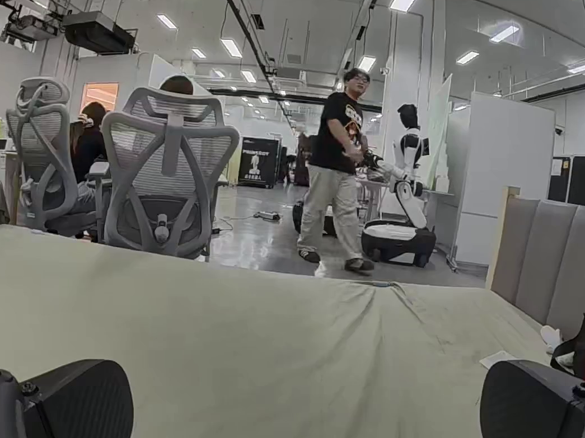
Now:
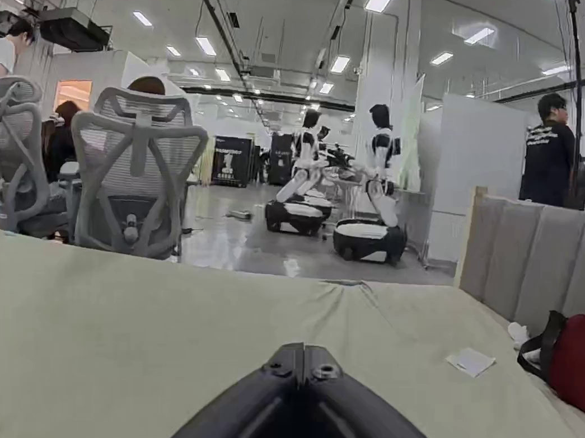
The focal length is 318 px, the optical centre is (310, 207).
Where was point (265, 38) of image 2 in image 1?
[290, 39]
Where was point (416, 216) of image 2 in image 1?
[445, 218]
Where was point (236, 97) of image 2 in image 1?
[262, 98]
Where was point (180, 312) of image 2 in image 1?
[211, 312]
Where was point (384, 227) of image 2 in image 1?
[412, 229]
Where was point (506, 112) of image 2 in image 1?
[534, 111]
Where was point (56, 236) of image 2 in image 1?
[85, 235]
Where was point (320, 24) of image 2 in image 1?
[345, 24]
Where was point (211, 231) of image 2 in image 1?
[238, 231]
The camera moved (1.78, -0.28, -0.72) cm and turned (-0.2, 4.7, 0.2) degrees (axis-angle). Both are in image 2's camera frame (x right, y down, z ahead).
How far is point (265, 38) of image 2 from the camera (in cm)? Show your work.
Same point in image 1: (290, 39)
Lens distortion: too large to triangulate
Depth by eye ≈ 719.7 cm
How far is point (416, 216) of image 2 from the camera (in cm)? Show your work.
Same point in image 1: (445, 218)
Lens distortion: too large to triangulate
Depth by eye ≈ 341.0 cm
